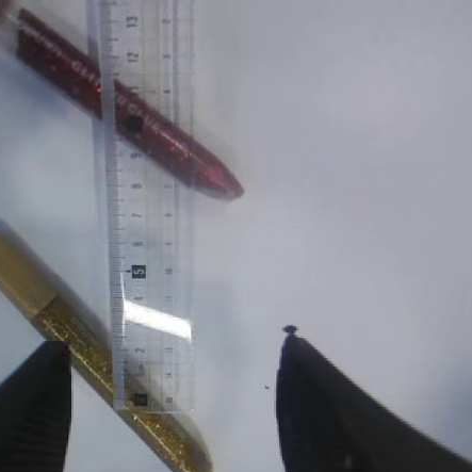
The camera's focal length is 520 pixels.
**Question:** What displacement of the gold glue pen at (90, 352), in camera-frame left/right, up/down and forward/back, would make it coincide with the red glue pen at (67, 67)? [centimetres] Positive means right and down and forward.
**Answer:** (-0.3, -9.6, -2.8)

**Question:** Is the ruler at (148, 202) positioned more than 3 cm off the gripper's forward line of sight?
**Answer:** No.

